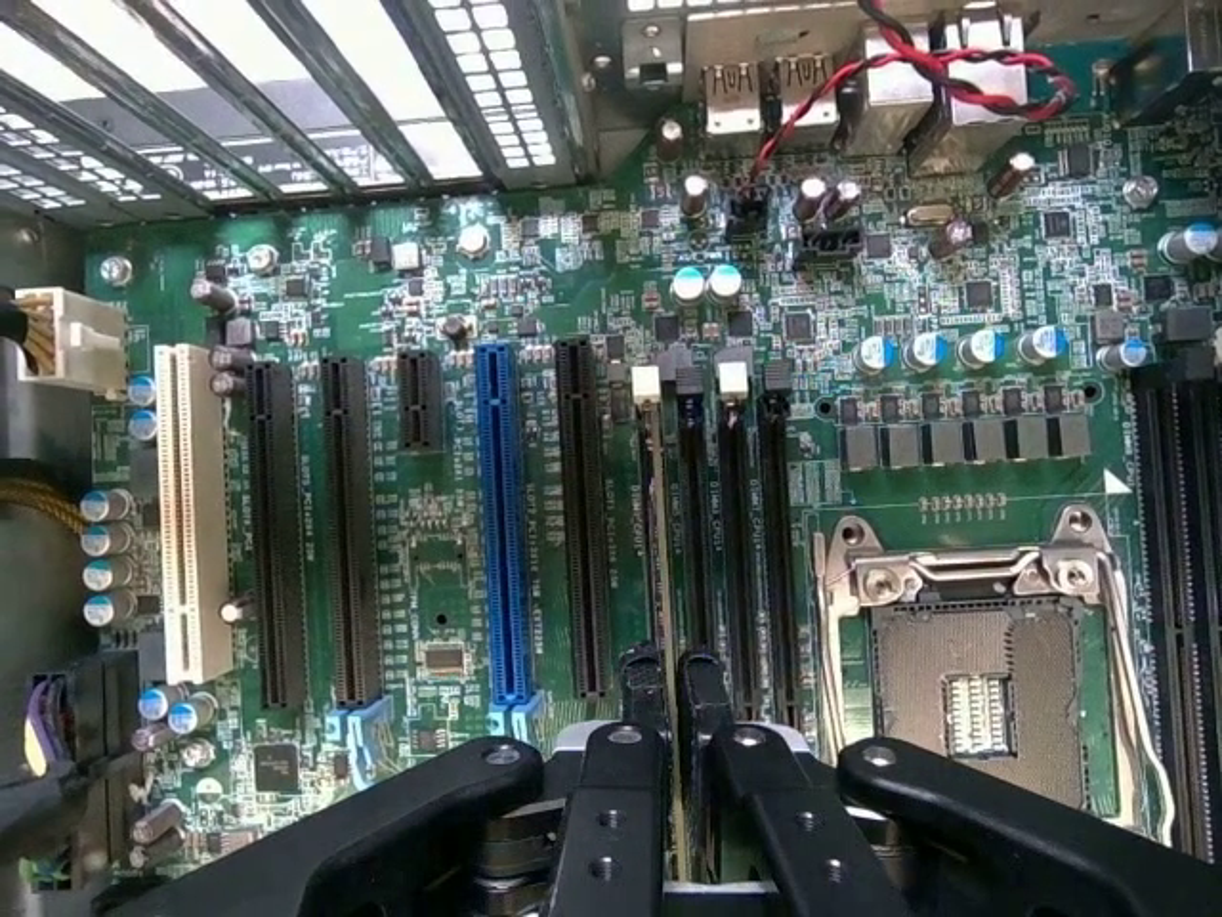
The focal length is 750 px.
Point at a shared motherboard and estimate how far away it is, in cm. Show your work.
Pixel: (434, 453)
Edges: (95, 476), (1181, 443)
Span in pixels = √((1181 - 95)² + (476 - 443)²) = 1087 px
True span ≈ 28.2 cm
Distance from the camera = focal length × true span / span in pixels = 750 × 28.2 / 1087 = 19.5 cm
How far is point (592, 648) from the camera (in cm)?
18.9
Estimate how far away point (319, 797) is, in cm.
19.8
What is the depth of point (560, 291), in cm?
19.7
